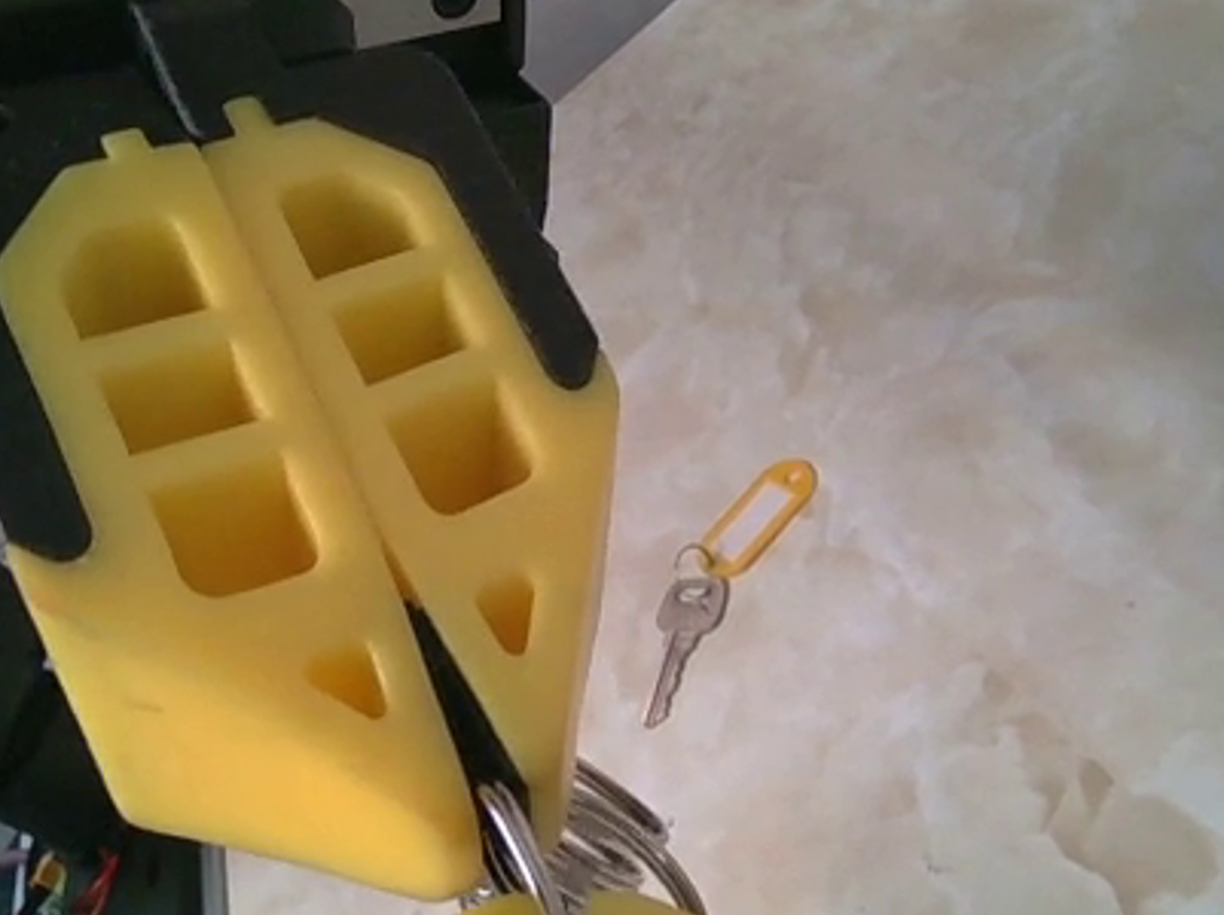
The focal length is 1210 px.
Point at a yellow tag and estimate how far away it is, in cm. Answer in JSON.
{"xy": [782, 492], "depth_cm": 39.8}
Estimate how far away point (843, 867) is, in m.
0.31
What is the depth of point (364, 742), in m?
0.09
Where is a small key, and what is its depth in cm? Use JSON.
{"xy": [694, 608], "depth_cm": 39.2}
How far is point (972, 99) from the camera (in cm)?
45.3
